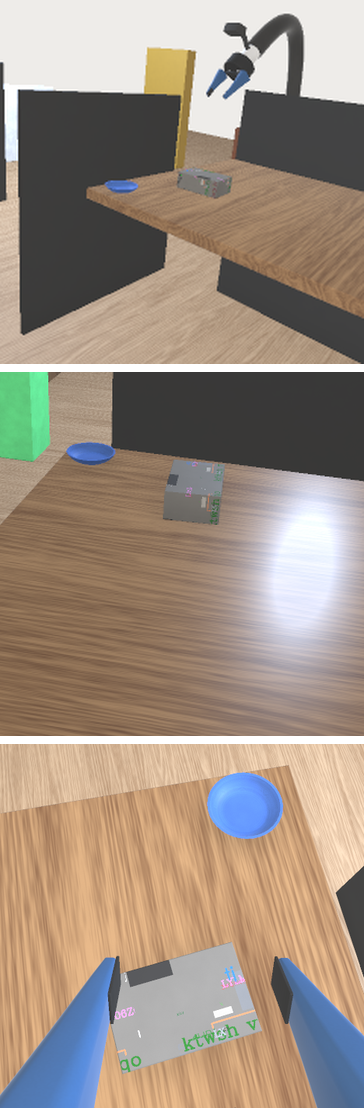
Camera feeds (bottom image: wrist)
What depth would a depth sensor at the camera report for point [51, 758]? 125.9 centimeters
The bowl @ [245, 806] closer than the box @ [181, 1008]? no
Ranking point [7, 1065] and point [38, 803] by distance from the camera, which comes out farther? point [38, 803]
How far back from the lens is point [26, 868]? 46.5 centimeters
Does point [164, 958] fall at a range of less than 100 centimeters from the camera? yes
How far does point [63, 841] lie from the point of view of this shot? 47.5 centimeters
Estimate the real-world distance between the box @ [181, 1008] and the bowl @ [245, 806]. 25.7 centimeters
